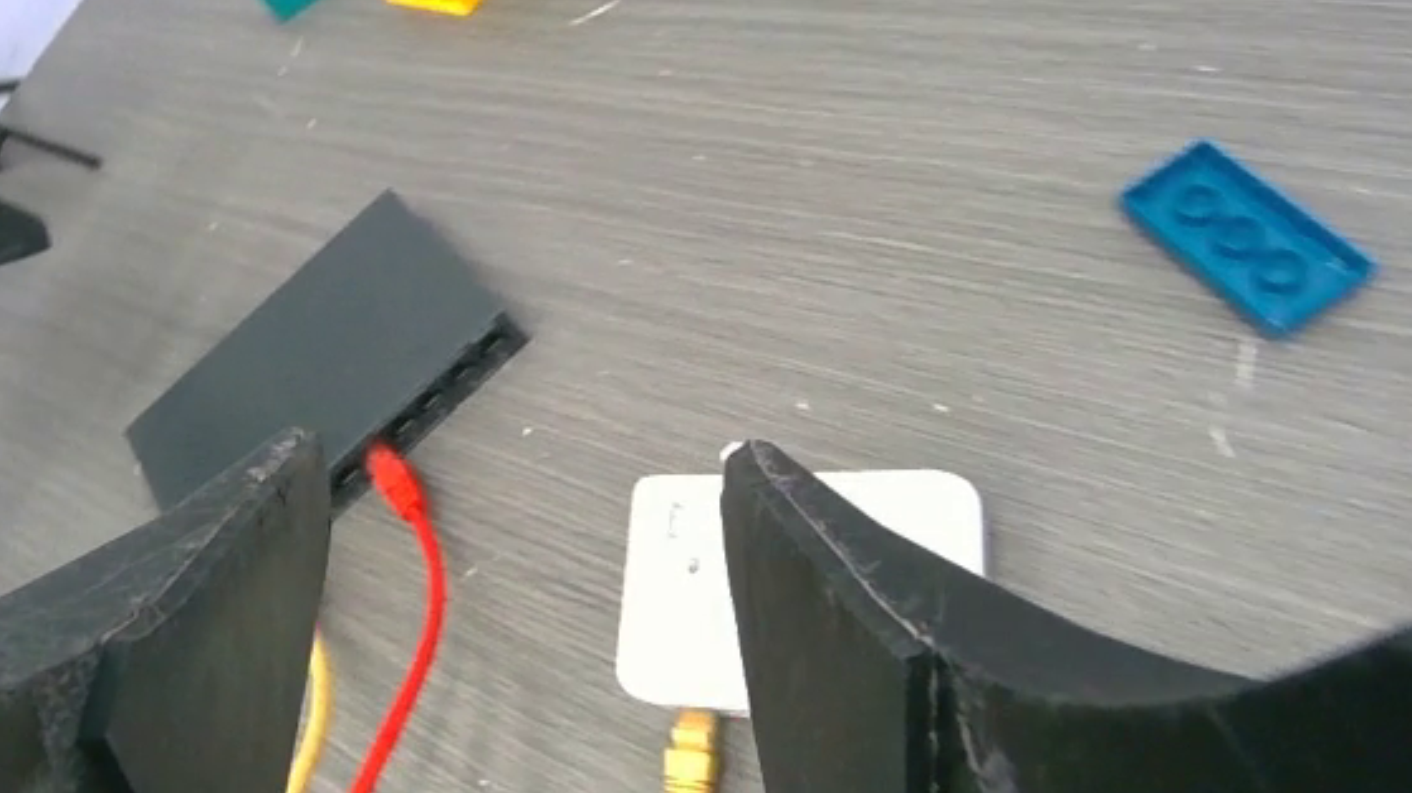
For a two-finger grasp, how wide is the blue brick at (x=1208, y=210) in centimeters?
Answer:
3.5cm
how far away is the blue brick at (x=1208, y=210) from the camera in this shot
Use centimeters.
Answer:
32.5cm
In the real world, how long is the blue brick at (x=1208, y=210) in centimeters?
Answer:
6.3cm
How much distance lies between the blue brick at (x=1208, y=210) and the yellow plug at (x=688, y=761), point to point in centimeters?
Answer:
22.4cm
